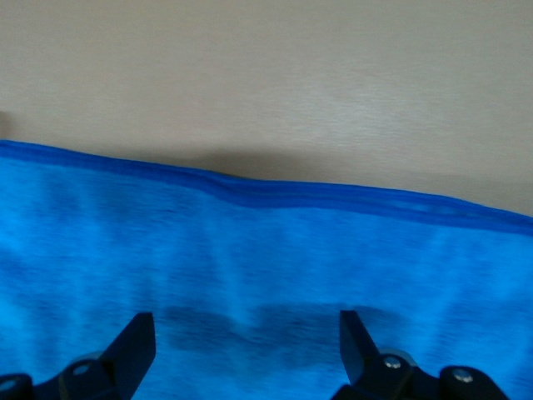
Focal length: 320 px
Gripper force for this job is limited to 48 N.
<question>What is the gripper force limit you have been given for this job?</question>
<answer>My gripper force limit for this job is 48 N.</answer>
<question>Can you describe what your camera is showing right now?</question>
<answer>A blue cloth with a darker blue edge covers the lower part of my view, lying against a plain beige surface. My two black gripper fingers reach in from the bottom, one on the left and one on the right, with nothing held between them.</answer>
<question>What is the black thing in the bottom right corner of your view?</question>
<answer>It is one of my gripper's fingers.</answer>
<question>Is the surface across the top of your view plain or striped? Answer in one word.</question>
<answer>Plain</answer>
<question>What's the sideways correction so the jaws line up with the towel located at (267, 276) (centimetres)?</question>
<answer>1.0 to the right</answer>
